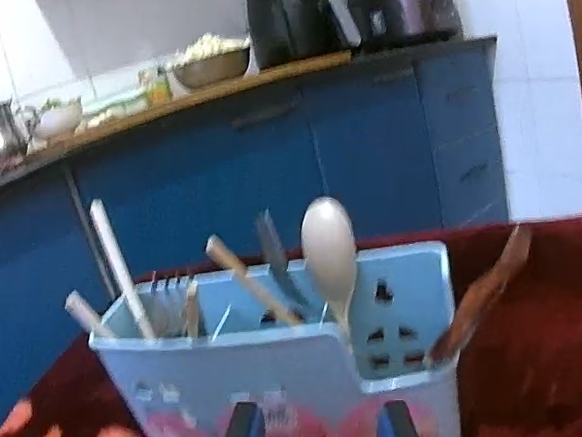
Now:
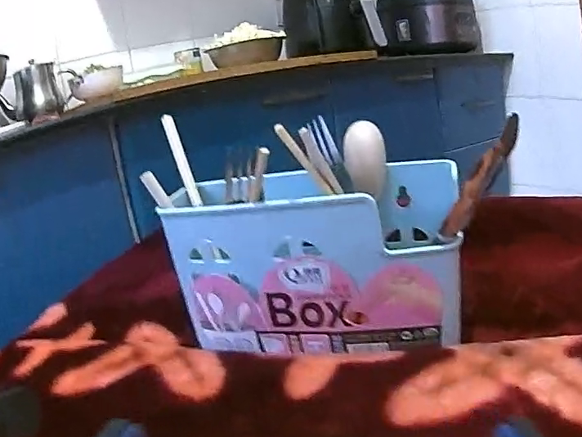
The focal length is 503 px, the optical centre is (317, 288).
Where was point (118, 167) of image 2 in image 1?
[82, 218]
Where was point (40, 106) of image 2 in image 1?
[1, 150]
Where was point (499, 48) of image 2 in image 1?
[481, 32]
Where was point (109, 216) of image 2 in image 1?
[81, 271]
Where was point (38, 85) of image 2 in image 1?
out of view
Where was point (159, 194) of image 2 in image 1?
[93, 318]
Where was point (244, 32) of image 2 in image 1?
[207, 45]
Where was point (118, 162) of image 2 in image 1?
[82, 213]
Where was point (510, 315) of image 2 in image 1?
[518, 409]
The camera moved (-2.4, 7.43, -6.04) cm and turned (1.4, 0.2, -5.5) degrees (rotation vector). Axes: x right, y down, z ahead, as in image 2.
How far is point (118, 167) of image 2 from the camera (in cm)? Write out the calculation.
Match in image 1: (82, 218)
Lens distortion: too large to triangulate
Estimated depth ≈ 74.7 cm
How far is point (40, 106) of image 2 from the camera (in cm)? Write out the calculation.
Match in image 1: (1, 150)
Lens distortion: too large to triangulate
Estimated depth ≈ 95.9 cm
